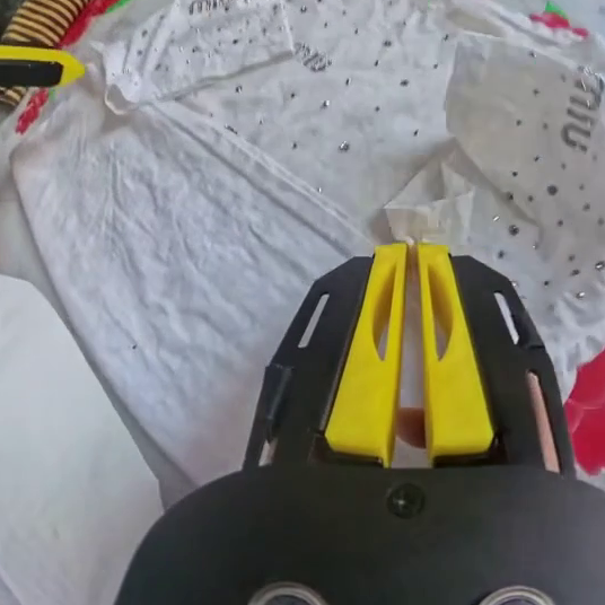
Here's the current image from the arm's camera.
the surface at (482, 515) vs the surface at (172, 338) closest	the surface at (482, 515)
measured depth of the surface at (597, 429)	14.7 centimeters
direct distance the surface at (450, 173)–the surface at (149, 452)	30.9 centimeters
the surface at (173, 122) distance from lens	24.6 centimeters
closer to camera (the surface at (149, 452) vs the surface at (450, 173))	the surface at (450, 173)
distance camera to the surface at (508, 27)	17.1 centimeters
